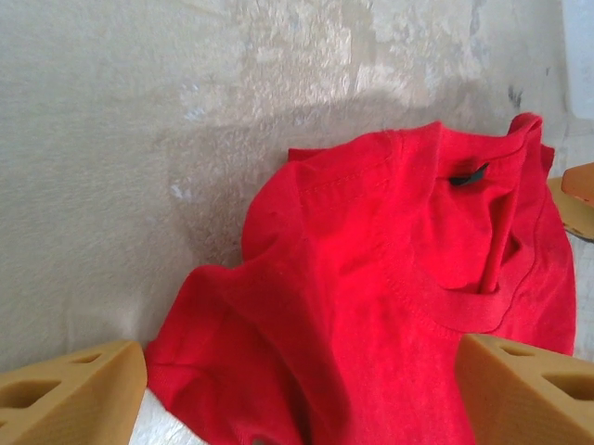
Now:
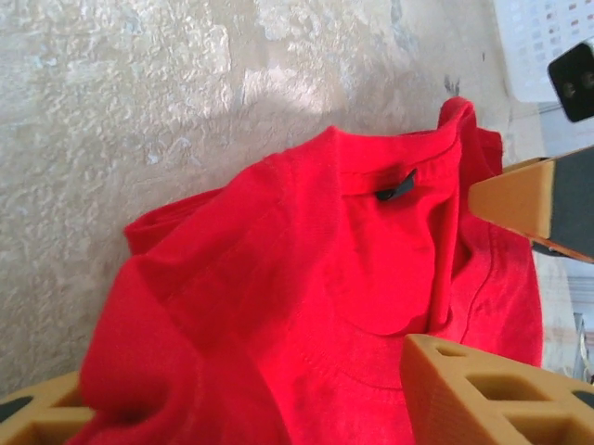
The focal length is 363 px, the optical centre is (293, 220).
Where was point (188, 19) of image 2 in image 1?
[328, 21]
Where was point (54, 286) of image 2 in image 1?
[238, 197]
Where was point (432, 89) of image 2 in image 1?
[497, 96]
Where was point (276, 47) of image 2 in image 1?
[381, 48]
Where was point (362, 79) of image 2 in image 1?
[441, 81]
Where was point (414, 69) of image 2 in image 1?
[483, 77]
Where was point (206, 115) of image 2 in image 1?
[332, 95]
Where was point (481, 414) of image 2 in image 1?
on the gripper
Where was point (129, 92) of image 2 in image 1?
[289, 72]
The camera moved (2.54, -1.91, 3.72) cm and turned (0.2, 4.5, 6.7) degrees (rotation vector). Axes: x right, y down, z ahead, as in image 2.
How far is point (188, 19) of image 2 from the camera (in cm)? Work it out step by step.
Match in image 1: (328, 21)
Lens distortion: small
With the camera's turn undone = (328, 21) rotated by (-0.2, -4.5, -6.7) degrees = (276, 22)
Disparity in x = 276 - 188 = 88 px
Pixels from centre = 276 - 293 = -17 px
Depth = (focal length × move right - pixels from centre × move ahead) / disparity = (363 × 2.54 - (-17) × 3.72) / 88 = (922.02 - (-63.24)) / 88 = 985.26 / 88 = 11.2 cm
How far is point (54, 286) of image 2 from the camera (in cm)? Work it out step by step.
Match in image 1: (238, 197)
Lens distortion: small
With the camera's turn undone = (238, 197) rotated by (-0.2, -4.5, -6.7) degrees = (206, 206)
Disparity in x = 206 - 54 = 152 px
Pixels from centre = 206 - 293 = -87 px
Depth = (focal length × move right - pixels from centre × move ahead) / disparity = (363 × 2.54 - (-87) × 3.72) / 152 = (922.02 - (-323.64)) / 152 = 1245.66 / 152 = 8.2 cm
